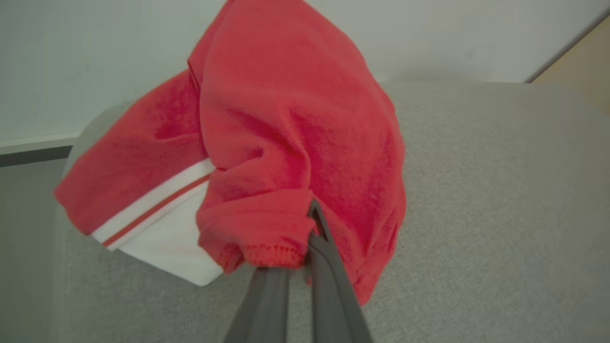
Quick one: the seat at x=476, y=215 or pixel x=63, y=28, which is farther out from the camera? Of pixel x=63, y=28 and the seat at x=476, y=215, the one farther from the camera is pixel x=63, y=28.
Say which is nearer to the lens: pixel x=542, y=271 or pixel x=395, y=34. Checking pixel x=542, y=271 against pixel x=395, y=34, the one with less depth is pixel x=542, y=271.
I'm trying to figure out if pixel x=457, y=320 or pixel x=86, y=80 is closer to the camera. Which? Measured from the camera, the closer of pixel x=457, y=320 and pixel x=86, y=80 is pixel x=457, y=320.
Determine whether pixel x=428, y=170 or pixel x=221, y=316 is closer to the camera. Of pixel x=428, y=170 and pixel x=221, y=316, the lower depth value goes to pixel x=221, y=316.
